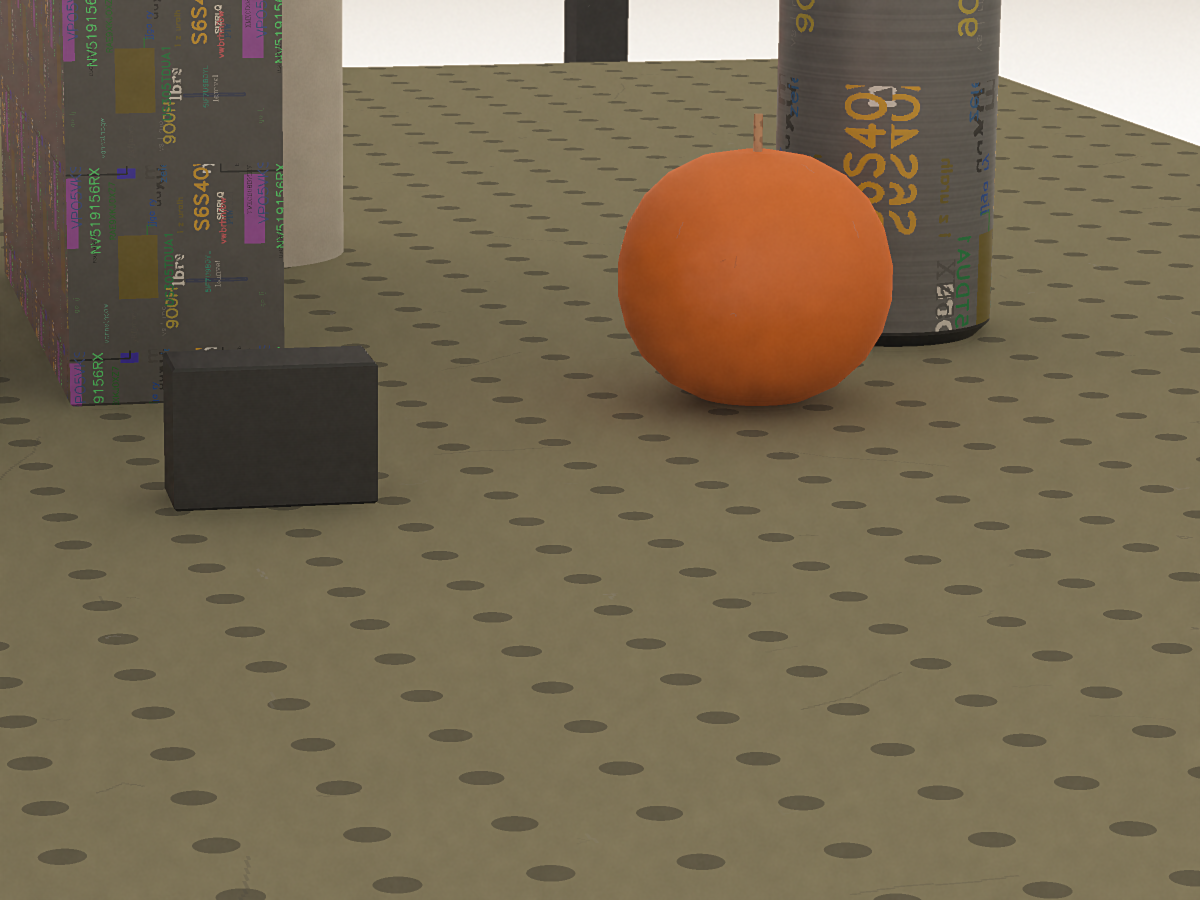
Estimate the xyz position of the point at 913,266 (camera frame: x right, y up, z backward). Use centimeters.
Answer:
(9.2, 5.4, -107.9)

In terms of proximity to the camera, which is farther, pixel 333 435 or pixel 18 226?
pixel 18 226

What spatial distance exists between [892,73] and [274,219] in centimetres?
19.3

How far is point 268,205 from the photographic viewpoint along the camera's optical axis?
3.259 ft

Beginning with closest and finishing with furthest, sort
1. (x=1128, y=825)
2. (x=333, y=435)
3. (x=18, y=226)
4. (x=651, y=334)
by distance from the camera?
(x=1128, y=825)
(x=333, y=435)
(x=651, y=334)
(x=18, y=226)

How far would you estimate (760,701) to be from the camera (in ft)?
2.407

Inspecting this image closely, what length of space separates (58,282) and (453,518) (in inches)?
7.35

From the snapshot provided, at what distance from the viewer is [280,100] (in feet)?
3.241

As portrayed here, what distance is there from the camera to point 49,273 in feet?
3.397

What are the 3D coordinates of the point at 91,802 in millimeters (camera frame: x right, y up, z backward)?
(-93, -64, -667)

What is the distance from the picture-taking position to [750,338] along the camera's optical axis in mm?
970

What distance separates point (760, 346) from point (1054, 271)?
0.269 m

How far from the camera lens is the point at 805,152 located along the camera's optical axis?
3.551 feet

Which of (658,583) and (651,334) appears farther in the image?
(651,334)

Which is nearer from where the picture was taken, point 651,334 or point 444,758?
point 444,758

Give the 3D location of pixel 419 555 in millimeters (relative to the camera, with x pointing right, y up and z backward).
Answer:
(-42, -24, -843)

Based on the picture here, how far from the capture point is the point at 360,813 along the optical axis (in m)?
0.663

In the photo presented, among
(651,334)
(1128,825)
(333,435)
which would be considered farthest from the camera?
(651,334)

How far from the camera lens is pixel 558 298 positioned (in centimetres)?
115.7

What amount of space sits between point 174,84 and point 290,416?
0.139 metres

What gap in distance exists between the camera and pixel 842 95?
1070 millimetres

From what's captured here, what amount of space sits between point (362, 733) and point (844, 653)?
4.49 inches

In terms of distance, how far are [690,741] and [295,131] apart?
529 millimetres
